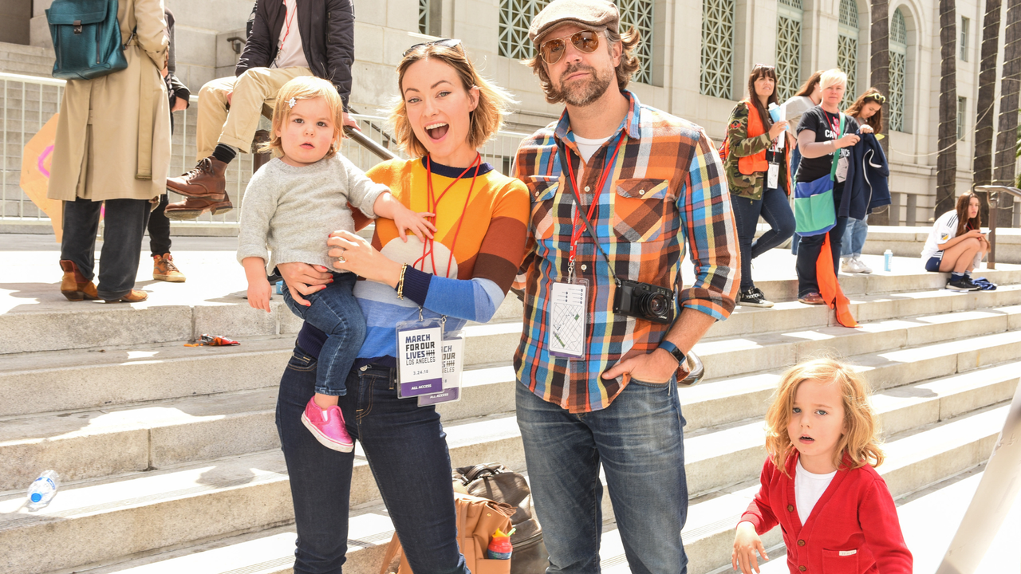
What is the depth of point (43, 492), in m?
2.83
